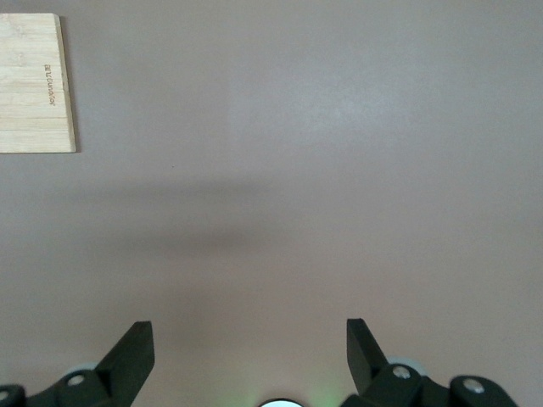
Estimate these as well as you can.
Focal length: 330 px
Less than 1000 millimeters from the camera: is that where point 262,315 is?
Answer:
yep
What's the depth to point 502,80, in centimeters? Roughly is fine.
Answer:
Maybe 59 centimeters.
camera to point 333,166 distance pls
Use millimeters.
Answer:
Somewhere near 625 millimeters.
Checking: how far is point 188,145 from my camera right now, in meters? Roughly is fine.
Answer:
It's about 0.62 meters away.
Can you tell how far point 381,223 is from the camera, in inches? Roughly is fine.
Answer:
That's 25 inches.
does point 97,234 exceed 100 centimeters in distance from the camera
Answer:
nope
